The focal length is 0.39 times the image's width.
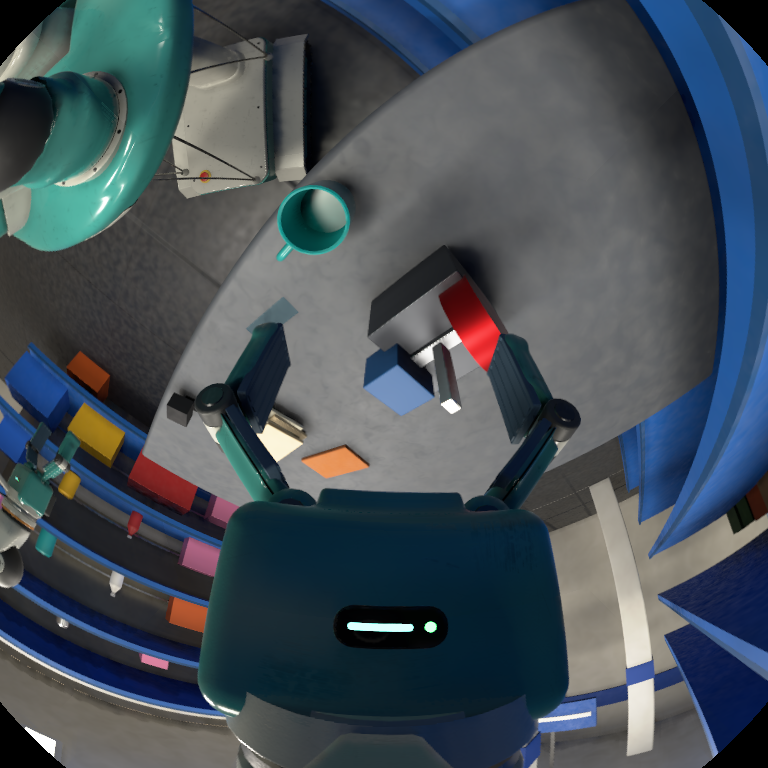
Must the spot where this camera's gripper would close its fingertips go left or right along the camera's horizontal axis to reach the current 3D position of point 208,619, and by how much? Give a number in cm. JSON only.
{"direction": "left", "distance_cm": 3.5}

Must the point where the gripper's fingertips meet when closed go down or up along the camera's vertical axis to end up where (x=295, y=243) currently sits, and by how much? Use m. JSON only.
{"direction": "up", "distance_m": 0.133}

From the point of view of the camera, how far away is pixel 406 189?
0.303 metres

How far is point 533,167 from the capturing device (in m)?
0.266

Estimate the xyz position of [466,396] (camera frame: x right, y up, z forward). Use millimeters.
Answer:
(153, -23, 544)

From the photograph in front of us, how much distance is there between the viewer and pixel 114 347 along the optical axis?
146.4 cm

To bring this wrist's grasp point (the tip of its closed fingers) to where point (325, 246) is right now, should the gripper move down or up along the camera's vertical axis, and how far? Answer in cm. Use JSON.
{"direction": "up", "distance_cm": 13.1}

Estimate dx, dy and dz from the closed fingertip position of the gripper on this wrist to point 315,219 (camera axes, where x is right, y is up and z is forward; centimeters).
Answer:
(-8.7, 18.5, 19.0)

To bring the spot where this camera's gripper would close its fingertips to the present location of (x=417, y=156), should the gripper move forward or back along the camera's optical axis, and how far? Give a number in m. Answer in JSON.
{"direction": "forward", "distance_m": 0.138}

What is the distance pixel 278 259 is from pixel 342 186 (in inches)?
4.38

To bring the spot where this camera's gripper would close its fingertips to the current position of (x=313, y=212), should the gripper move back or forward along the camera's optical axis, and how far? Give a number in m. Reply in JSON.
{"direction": "forward", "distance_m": 0.183}

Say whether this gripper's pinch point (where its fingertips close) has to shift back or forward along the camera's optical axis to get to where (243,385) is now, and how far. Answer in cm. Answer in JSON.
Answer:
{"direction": "back", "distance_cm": 3.8}

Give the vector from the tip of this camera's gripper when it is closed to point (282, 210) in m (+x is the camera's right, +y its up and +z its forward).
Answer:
(-0.106, 0.158, 0.121)

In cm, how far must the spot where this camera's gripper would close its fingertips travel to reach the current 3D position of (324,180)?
27.2

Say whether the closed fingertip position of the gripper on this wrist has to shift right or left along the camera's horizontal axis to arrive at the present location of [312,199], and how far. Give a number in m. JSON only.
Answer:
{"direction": "left", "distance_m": 0.089}

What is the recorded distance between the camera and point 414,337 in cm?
34.7

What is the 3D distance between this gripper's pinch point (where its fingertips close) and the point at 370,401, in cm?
42.8

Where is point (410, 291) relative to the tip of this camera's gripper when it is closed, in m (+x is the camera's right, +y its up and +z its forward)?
(0.028, 0.090, 0.200)

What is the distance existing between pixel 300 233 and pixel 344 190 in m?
0.070

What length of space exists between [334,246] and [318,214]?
0.080 metres
